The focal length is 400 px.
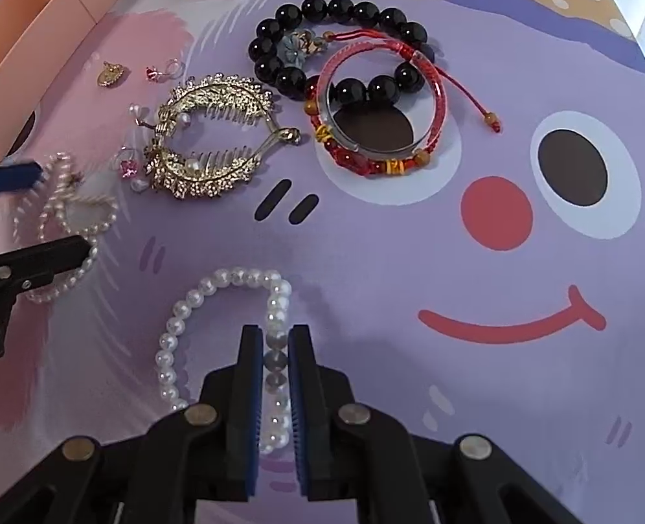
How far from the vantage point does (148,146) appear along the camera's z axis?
0.176 m

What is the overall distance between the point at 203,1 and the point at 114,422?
26.1cm

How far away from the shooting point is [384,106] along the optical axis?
173mm

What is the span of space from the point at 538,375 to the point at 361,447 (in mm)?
99

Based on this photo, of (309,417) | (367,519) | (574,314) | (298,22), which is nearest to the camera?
(367,519)

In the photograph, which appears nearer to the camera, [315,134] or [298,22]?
[315,134]

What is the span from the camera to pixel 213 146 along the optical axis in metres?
0.181

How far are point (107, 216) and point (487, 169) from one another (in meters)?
0.184

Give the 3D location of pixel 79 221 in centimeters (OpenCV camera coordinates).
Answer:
(-12.7, -2.0, 18.0)

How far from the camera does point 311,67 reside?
0.188 meters

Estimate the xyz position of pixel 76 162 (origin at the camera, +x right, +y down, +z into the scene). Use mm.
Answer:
(-142, -56, 192)

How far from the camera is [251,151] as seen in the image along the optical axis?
0.584 ft

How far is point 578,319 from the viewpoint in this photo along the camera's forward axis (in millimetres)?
140

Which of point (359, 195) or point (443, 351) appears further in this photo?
point (359, 195)

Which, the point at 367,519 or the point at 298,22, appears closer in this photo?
the point at 367,519

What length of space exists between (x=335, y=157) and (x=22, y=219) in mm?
186

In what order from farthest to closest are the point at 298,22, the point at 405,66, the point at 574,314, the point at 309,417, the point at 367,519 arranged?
the point at 298,22 → the point at 405,66 → the point at 574,314 → the point at 309,417 → the point at 367,519

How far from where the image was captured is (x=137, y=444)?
0.235 feet

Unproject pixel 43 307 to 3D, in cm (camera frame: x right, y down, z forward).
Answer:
(-14.4, 2.7, 16.9)

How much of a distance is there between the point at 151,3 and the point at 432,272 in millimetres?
269

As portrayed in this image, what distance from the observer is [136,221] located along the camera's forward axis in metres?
0.175

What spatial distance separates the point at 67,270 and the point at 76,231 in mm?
24

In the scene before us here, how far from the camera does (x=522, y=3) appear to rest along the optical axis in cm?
18.9
